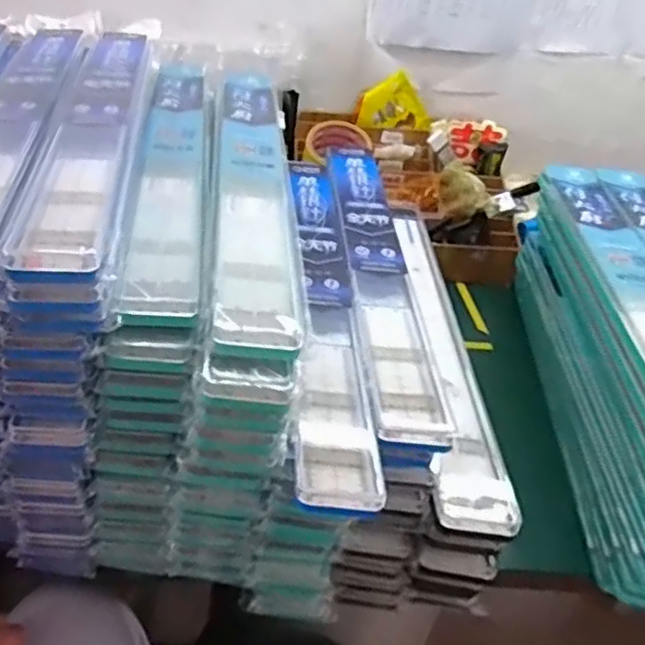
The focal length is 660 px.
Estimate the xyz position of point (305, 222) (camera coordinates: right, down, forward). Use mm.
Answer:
(-20, -101, 658)

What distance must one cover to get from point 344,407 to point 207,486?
0.112 m

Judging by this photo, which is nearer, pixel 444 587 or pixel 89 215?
pixel 89 215

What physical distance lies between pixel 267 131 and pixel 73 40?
0.807 feet

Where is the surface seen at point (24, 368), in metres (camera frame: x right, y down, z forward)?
(-0.189, 0.030, 0.397)

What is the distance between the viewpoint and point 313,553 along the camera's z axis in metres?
0.520

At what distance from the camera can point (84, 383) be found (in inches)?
15.97

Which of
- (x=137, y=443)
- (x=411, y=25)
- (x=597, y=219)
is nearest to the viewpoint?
(x=137, y=443)

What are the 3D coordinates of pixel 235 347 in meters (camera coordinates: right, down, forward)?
(-0.055, 0.014, 0.403)

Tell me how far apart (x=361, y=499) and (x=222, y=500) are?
98 mm

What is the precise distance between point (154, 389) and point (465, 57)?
0.715 m

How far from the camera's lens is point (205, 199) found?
0.520m

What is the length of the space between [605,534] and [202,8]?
0.750 meters

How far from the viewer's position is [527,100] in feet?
3.194

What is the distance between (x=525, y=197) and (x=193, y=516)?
653 mm

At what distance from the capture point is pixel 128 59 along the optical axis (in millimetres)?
608

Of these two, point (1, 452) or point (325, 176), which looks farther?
point (325, 176)

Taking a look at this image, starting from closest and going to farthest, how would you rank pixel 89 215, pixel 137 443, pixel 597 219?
1. pixel 89 215
2. pixel 137 443
3. pixel 597 219

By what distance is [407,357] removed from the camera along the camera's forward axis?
1.785ft

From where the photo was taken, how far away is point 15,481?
18.31 inches

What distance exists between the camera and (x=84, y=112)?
49.3 centimetres

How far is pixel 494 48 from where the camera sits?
0.926 m

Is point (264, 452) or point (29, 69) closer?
point (264, 452)
